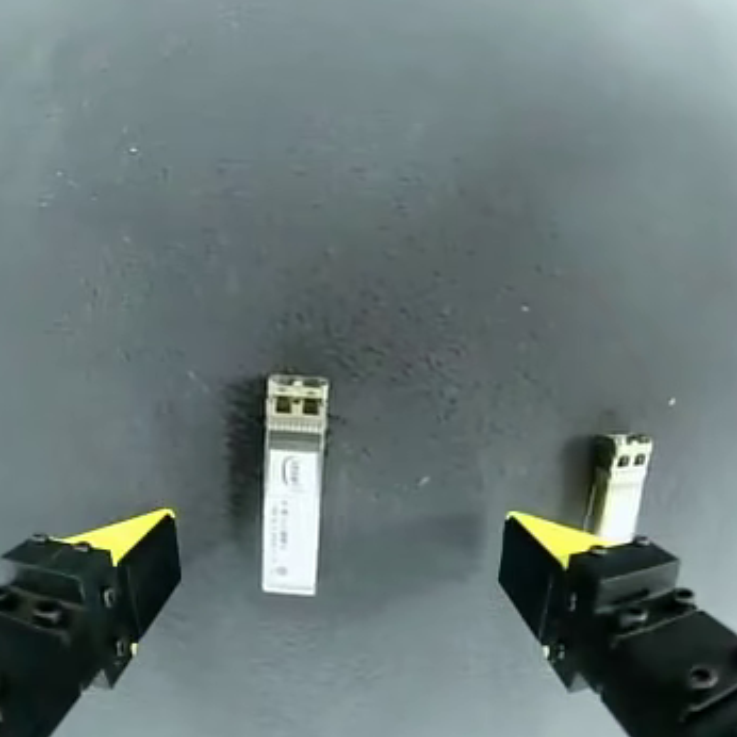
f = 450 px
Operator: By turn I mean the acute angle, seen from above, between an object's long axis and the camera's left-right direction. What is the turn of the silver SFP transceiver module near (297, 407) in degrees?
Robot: 86 degrees.
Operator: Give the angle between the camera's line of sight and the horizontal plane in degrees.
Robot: 84 degrees.
